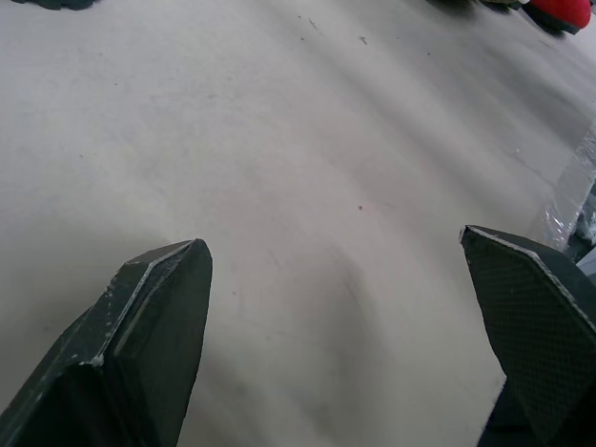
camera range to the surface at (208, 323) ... 4 inches
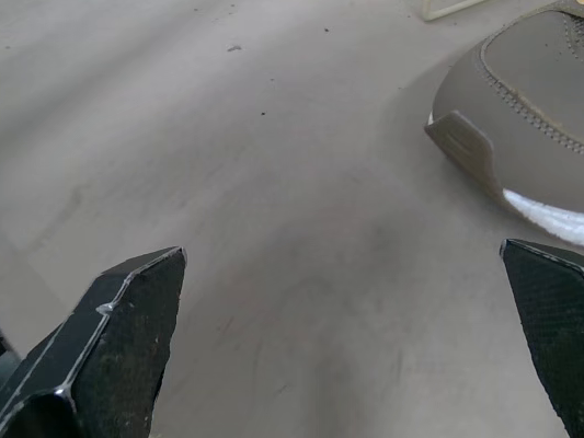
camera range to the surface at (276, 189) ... 7 inches
